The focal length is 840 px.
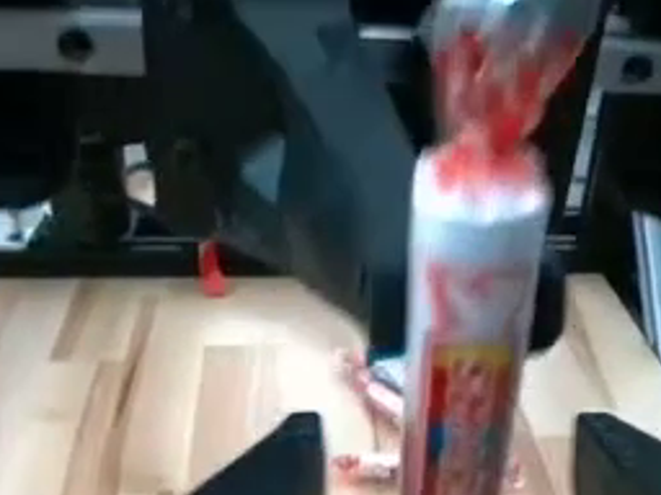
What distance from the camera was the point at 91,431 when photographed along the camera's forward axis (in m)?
0.43

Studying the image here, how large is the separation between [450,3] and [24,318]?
496mm

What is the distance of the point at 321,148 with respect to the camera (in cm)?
10.2

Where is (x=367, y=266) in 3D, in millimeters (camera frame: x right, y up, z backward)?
(4, -2, -91)

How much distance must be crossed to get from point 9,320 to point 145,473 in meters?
0.17

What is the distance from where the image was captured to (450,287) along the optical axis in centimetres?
7.8

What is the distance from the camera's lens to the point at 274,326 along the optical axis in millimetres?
518

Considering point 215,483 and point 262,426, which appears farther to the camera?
point 262,426

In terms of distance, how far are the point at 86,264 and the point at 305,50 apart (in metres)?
0.48

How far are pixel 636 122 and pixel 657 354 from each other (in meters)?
0.37

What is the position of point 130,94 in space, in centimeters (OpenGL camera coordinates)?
(-3.6, 2.7, -15.4)

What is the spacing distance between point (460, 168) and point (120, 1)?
0.10m

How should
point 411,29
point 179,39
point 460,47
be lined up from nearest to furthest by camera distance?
1. point 460,47
2. point 179,39
3. point 411,29

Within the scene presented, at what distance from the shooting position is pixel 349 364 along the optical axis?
483 mm

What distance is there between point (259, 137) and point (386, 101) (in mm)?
37

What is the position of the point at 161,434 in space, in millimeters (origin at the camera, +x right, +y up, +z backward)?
(-86, -96, -427)

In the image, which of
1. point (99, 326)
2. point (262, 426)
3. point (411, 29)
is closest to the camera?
point (411, 29)

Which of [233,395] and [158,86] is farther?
[233,395]

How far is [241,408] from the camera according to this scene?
1.468 ft

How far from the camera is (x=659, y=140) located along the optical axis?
6.70 inches

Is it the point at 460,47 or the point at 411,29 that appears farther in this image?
the point at 411,29

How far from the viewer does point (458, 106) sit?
7.4 cm

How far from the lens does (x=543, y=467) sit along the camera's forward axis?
0.41 m
